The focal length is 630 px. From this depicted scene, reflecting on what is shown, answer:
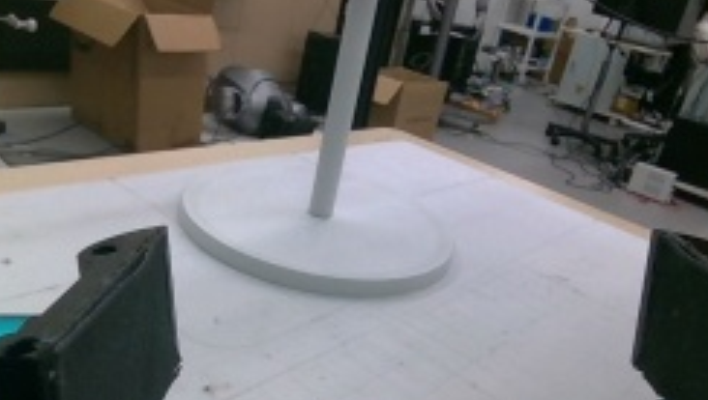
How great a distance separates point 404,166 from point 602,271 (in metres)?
0.248

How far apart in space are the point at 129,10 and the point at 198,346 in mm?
2033

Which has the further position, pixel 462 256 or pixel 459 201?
pixel 459 201

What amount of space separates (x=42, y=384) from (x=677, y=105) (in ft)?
13.154

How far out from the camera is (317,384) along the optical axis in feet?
0.995

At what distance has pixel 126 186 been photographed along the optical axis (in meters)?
0.479

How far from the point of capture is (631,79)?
385.4 cm

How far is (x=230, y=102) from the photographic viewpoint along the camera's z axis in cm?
258.0

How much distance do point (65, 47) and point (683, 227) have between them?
8.955 ft

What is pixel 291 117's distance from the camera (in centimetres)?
256.8

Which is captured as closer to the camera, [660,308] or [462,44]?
[660,308]

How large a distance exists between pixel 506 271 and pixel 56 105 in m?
2.409

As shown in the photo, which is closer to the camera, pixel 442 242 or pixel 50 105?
pixel 442 242

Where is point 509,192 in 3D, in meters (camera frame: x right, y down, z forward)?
(0.170, -0.007, 0.694)

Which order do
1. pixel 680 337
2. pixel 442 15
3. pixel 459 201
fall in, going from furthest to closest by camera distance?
pixel 442 15 > pixel 459 201 > pixel 680 337

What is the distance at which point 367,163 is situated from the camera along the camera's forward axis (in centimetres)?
68.0

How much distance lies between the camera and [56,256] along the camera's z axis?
36.5 centimetres

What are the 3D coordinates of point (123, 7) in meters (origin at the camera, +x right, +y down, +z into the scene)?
(-0.764, -0.637, 2.094)

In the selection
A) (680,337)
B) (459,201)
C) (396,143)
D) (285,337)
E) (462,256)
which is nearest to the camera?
(680,337)

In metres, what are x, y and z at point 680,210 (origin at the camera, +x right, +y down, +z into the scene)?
(1.623, 0.053, 3.143)

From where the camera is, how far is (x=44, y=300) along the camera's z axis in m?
0.322

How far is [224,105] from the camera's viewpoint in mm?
2582

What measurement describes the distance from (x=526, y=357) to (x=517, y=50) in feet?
16.565
